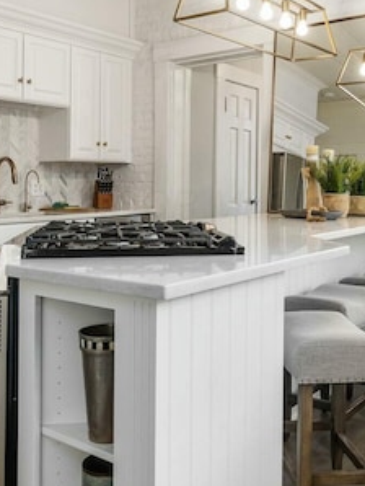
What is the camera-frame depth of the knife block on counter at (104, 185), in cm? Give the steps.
Edge pixels: (105, 166), (102, 210)
Actual size across the line of sight ≈ 36.8 cm
Size in the image = √((105 − 102)² + (210 − 166)²) = 44 px
Focal length ≈ 620 px
Distance from the camera = focal length × actual size / size in the image = 620 × 36.8 / 44 = 518.5 cm
